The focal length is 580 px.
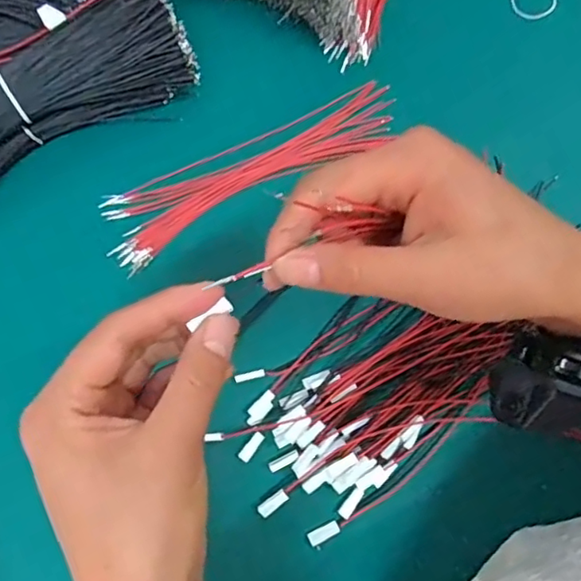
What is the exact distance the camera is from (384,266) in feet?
0.708

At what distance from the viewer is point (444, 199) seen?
0.688 feet

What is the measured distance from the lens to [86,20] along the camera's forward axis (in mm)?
378

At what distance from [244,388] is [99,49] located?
0.798ft

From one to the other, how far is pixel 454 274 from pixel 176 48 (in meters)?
0.280

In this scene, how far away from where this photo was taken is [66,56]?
37.9 cm

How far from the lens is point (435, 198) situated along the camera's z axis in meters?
0.211

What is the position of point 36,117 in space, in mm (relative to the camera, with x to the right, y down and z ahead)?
(-169, -115, 387)

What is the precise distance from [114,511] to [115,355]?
0.184ft

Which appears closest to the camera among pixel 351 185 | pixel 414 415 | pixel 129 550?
pixel 129 550

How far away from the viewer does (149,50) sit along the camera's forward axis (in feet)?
1.301

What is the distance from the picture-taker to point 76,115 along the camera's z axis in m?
0.417

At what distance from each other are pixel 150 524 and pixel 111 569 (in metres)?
0.021

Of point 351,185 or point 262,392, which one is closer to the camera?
point 351,185

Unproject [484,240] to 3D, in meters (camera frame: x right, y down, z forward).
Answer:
(0.070, -0.018, 0.209)

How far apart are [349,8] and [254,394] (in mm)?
276

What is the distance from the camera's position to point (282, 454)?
0.366 meters

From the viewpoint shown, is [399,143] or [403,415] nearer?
[399,143]

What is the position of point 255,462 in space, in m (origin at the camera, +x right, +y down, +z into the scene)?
(-0.022, 0.108, 0.368)

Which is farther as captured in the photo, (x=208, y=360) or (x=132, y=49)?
(x=132, y=49)

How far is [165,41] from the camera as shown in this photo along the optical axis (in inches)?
15.58

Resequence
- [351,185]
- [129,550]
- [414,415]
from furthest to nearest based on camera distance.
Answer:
[414,415] > [351,185] > [129,550]

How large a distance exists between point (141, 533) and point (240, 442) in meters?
0.171
